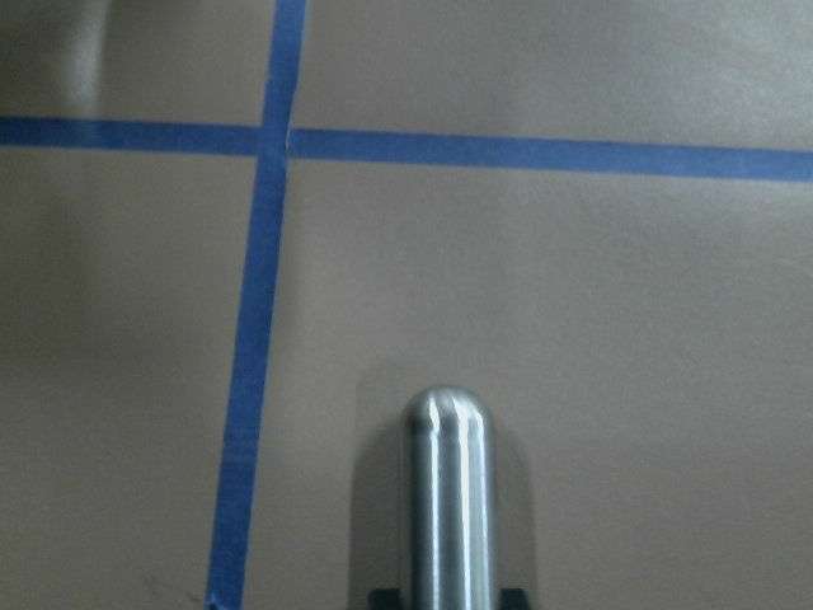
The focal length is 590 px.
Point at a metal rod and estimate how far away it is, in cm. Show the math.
Location: (450, 502)
Opposite edges: (404, 498), (494, 498)
Size in pixels = 494 - 404 = 90 px
Actual size ~ 2.2 cm
Distance = focal length * actual size / size in pixels = 590 * 2.2 / 90 = 14.4 cm
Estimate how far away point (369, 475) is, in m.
0.159
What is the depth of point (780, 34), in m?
0.180
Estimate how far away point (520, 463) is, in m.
0.158
